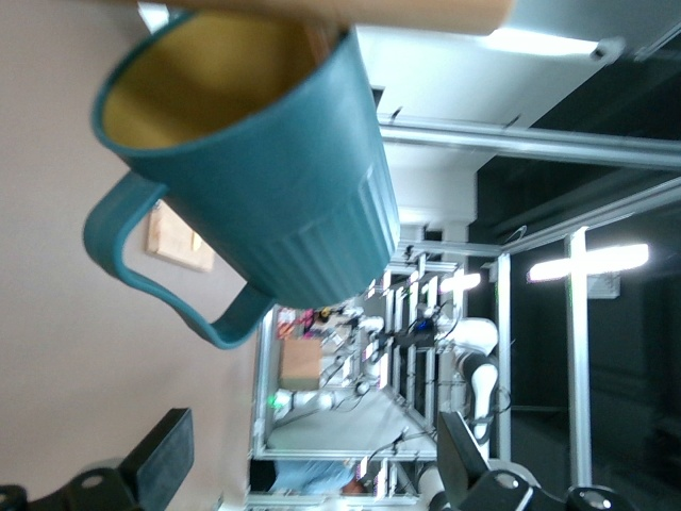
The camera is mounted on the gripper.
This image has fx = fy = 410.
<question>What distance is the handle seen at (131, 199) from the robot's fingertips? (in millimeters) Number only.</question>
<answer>105</answer>
